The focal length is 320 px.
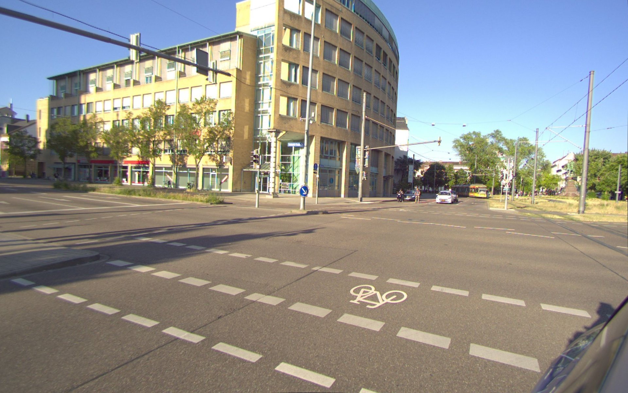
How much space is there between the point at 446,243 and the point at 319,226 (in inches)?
173

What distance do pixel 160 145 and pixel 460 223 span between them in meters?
46.3

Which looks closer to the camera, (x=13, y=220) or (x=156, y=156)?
(x=13, y=220)

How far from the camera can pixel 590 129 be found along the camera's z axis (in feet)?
85.2

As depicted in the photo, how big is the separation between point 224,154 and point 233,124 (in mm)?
4340

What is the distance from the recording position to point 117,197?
22476mm

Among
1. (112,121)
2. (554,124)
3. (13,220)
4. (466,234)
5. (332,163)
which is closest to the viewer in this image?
(466,234)

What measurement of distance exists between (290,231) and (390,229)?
3.67m

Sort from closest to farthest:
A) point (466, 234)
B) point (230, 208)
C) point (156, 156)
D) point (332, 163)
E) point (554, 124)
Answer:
point (466, 234) < point (230, 208) < point (554, 124) < point (332, 163) < point (156, 156)

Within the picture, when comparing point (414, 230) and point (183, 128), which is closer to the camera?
point (414, 230)

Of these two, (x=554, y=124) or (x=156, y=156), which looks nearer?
(x=554, y=124)

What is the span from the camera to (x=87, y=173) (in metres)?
59.5

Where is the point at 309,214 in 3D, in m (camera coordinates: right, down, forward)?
(-0.03, 1.01, 16.17)

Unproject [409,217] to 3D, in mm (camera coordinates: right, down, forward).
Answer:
(4932, 1180, 16162)

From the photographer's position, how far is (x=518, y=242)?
30.9ft

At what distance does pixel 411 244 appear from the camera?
27.6 ft

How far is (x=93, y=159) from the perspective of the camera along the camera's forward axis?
5784 cm

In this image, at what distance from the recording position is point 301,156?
40963 millimetres

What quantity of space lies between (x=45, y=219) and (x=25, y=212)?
9.22 ft

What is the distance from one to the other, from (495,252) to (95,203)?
19710 millimetres

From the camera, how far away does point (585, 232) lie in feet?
40.7

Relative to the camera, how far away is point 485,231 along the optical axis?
38.1 feet

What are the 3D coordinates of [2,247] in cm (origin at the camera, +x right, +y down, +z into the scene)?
(-668, 113, 705)
